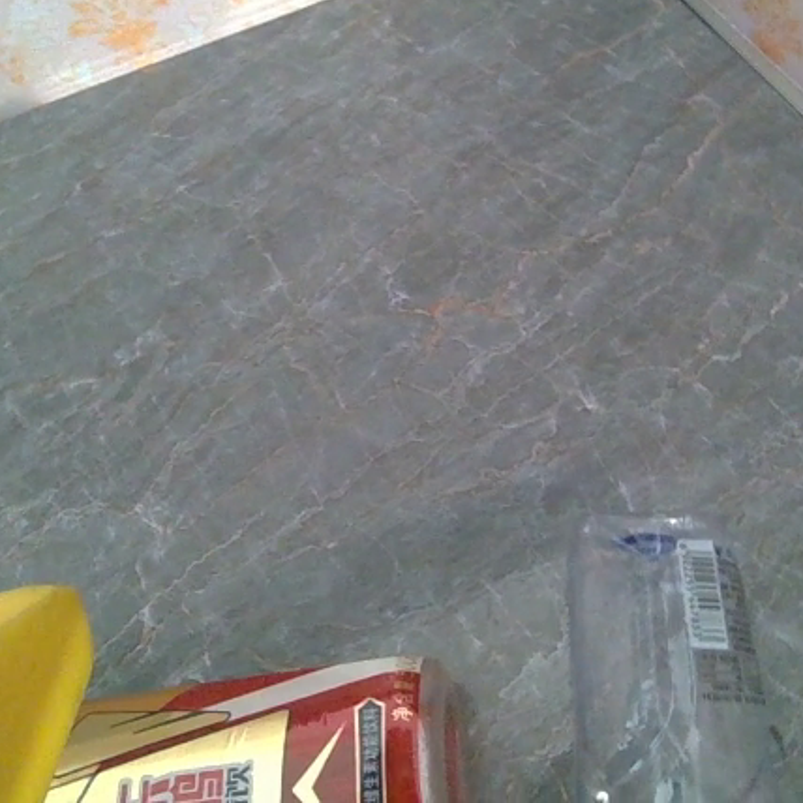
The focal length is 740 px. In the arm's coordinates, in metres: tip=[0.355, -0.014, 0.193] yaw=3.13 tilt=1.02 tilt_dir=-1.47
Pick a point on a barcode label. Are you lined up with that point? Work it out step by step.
Barcode label: at (698, 560)
Going straight down, the gripper lands at: (543, 732)
Gap right in the picture ≈ 0.059 m
Gap up in the picture ≈ 0.055 m
Picture right, in the arm's axes = (cos(yaw), sin(yaw)) = (cos(3.13), sin(3.13)) = (-1.000, 0.012)
Picture up, in the arm's axes = (-sin(yaw), cos(yaw)) = (-0.012, -1.000)
Move = gap right × picture right + gap up × picture up = 0.059 × (-1.000, 0.012) + 0.055 × (-0.012, -1.000) = (-0.060, -0.054) m
Goal = tip + move = (0.355, -0.014) + (-0.060, -0.054) = (0.295, -0.068) m
Length of the move = √((-0.060)² + (-0.054)²) = 0.081 m
Lined up (within 0.02 m)? 0.081 ≥ 0.02, so no
